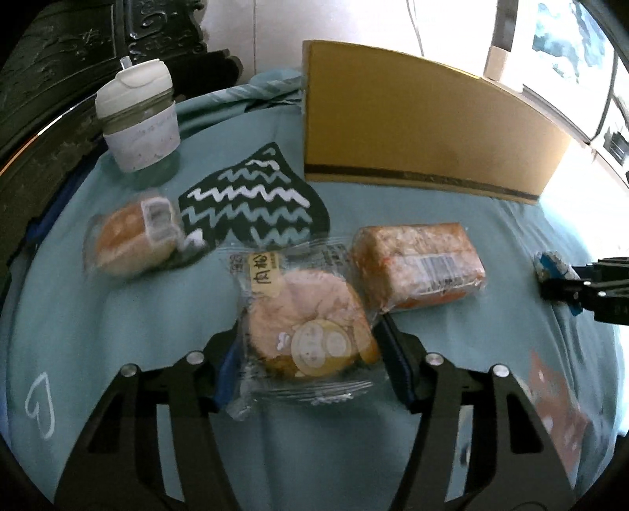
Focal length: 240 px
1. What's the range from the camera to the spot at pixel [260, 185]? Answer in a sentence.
The image puts the spot at pixel [260, 185] at a depth of 195 millimeters.
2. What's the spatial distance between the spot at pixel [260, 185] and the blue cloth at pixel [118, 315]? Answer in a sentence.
The distance separating the spot at pixel [260, 185] and the blue cloth at pixel [118, 315] is roughly 149 millimeters.
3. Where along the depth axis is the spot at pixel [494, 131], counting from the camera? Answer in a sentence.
The distance from the camera to the spot at pixel [494, 131] is 151 millimeters.
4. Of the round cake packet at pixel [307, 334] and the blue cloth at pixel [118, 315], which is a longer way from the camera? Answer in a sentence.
When the round cake packet at pixel [307, 334] and the blue cloth at pixel [118, 315] are compared by camera distance, the farther is the blue cloth.
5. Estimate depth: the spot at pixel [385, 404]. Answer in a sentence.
The camera sees the spot at pixel [385, 404] at a depth of 96 millimeters.
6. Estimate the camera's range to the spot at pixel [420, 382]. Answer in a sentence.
The distance between the lens and the spot at pixel [420, 382] is 65 millimeters.
